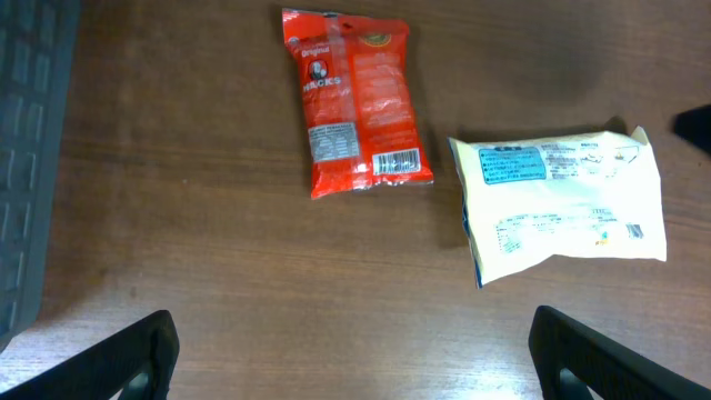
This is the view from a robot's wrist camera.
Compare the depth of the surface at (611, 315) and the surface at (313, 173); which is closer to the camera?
The surface at (313, 173)

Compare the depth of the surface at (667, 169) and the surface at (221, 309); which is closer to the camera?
The surface at (221, 309)

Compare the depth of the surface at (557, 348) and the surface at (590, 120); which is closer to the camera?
The surface at (557, 348)

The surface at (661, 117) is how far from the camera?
385 millimeters

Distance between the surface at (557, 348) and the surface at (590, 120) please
371 millimeters

